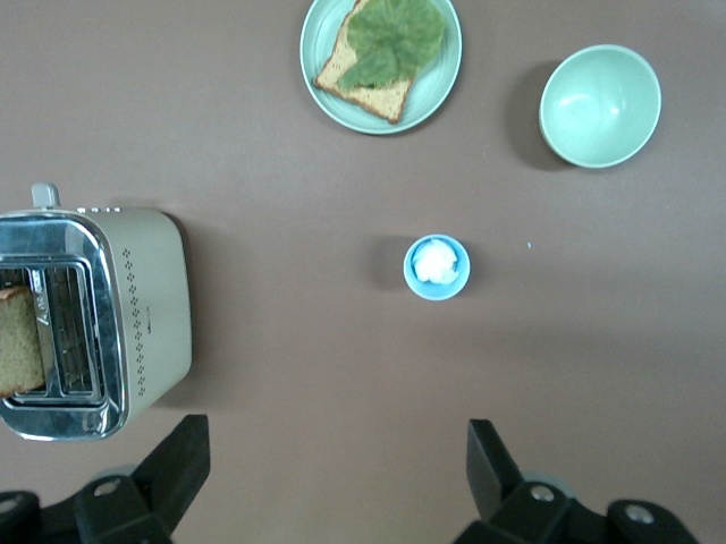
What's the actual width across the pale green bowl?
13.4 cm
